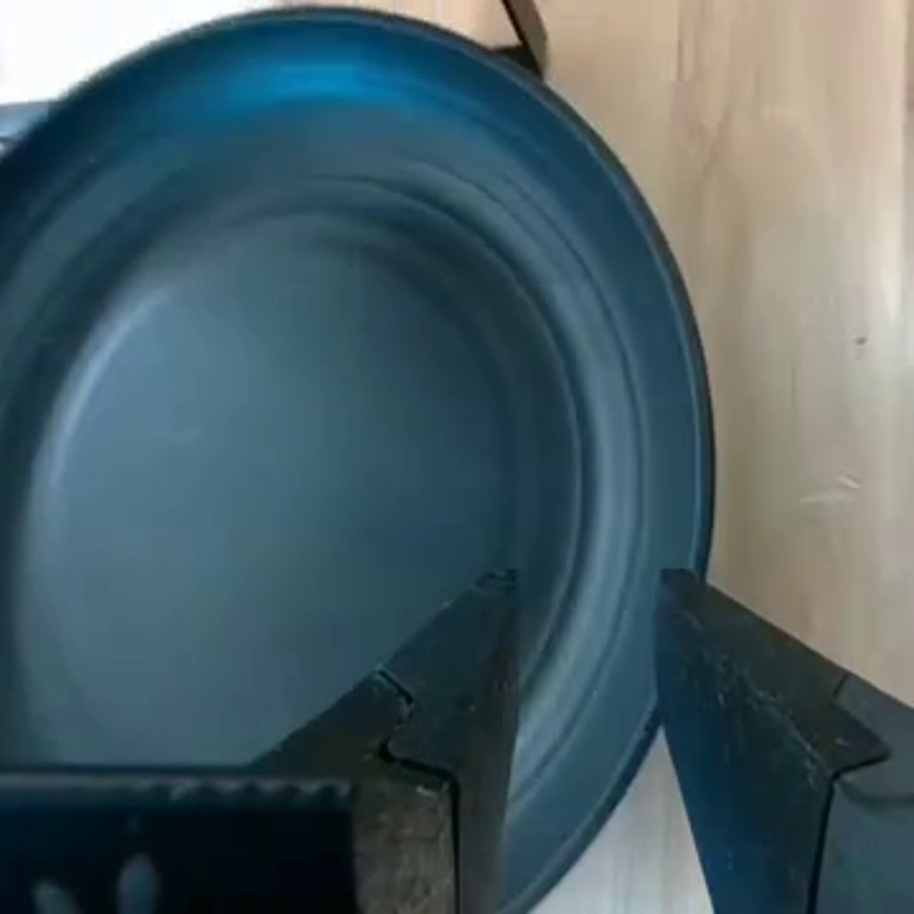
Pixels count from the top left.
Operator: Is the black plate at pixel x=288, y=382 within 4.8 centimeters of the gripper's line of approach?
A) No
B) Yes
Robot: A
Operator: How far ahead along the tool axis is the black plate from the TCP?
A) 8.1 centimeters
B) 16.9 centimeters
Robot: A
